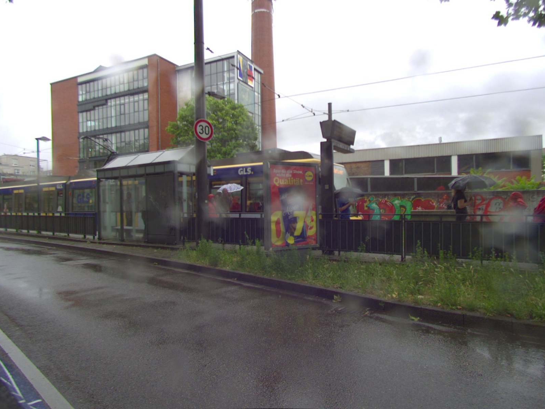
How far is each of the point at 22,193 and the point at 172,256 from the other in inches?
740

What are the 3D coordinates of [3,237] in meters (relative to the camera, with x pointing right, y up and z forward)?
(-13.51, -1.61, 17.24)

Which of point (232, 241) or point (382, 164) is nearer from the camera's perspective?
point (232, 241)

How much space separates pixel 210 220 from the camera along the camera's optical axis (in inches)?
384

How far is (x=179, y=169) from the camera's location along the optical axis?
10.7 metres

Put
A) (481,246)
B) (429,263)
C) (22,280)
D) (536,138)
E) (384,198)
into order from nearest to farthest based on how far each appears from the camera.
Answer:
1. (481,246)
2. (429,263)
3. (22,280)
4. (384,198)
5. (536,138)

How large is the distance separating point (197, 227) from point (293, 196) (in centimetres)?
387

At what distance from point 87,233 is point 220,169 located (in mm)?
5657

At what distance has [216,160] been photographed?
44.1 feet

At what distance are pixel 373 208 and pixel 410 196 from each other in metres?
1.81

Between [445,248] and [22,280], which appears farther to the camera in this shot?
[22,280]

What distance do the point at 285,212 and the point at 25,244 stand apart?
13893 millimetres

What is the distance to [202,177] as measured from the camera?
44.4ft

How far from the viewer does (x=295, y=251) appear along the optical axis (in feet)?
21.9

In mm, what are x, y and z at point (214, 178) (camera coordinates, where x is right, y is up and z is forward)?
(-2227, 990, 13055)

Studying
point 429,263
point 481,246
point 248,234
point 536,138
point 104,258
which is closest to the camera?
point 481,246

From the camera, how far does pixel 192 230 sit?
1013 centimetres

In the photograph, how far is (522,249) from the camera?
6.14 metres

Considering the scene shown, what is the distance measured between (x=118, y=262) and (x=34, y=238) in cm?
849

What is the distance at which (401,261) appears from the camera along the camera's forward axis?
7.02 metres

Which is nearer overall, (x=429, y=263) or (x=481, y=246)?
(x=481, y=246)

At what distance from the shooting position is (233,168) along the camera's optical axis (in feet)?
41.5

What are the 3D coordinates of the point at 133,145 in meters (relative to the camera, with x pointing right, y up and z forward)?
(-16.36, 6.84, 40.31)
